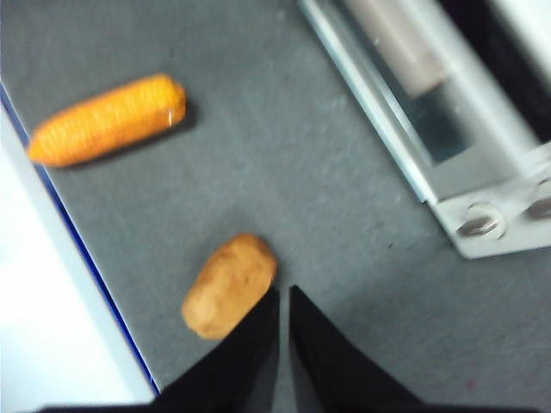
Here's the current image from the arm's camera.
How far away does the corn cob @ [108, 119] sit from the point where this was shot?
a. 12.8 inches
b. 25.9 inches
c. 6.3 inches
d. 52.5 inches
a. 12.8 inches
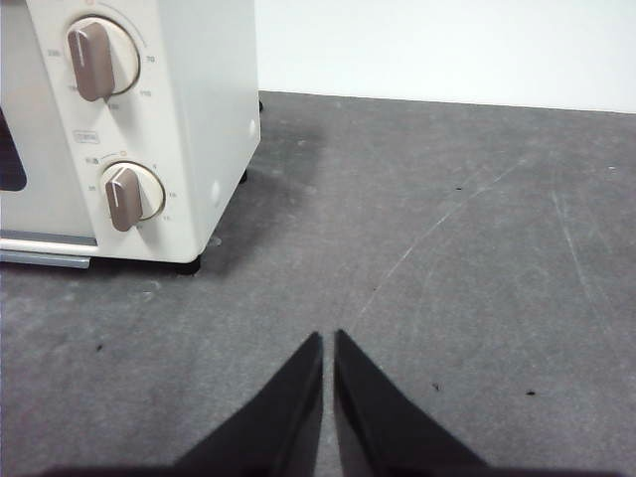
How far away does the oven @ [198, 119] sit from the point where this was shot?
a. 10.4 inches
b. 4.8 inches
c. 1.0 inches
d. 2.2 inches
a. 10.4 inches
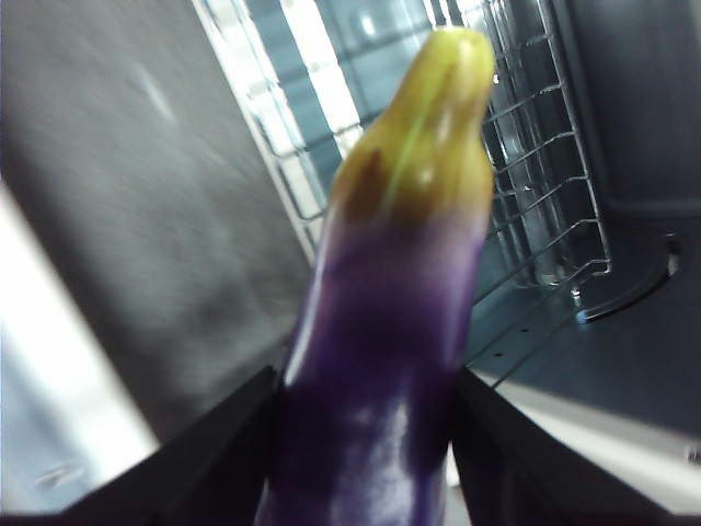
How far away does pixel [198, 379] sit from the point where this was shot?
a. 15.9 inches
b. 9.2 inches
b. 9.2 inches
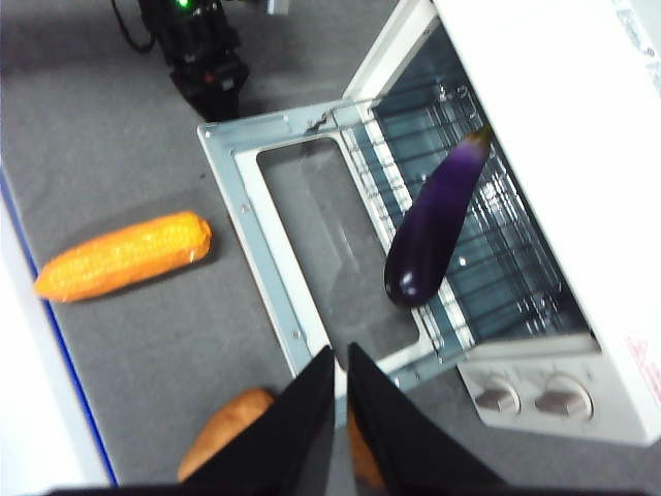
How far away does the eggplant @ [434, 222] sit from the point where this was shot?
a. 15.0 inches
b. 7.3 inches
a. 15.0 inches
